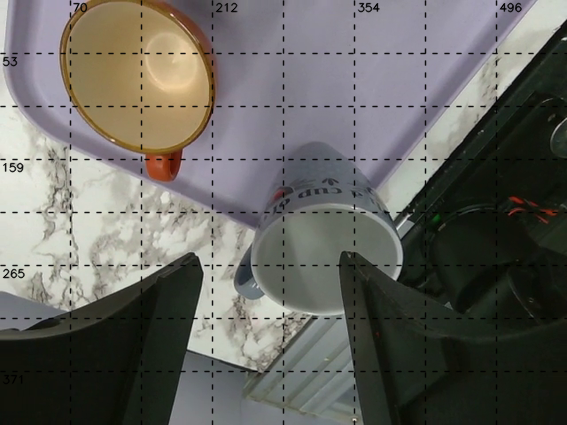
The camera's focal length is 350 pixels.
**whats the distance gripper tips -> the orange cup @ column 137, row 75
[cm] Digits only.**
12.1

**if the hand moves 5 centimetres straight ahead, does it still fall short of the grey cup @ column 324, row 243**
No

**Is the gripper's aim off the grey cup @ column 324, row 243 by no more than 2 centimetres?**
No

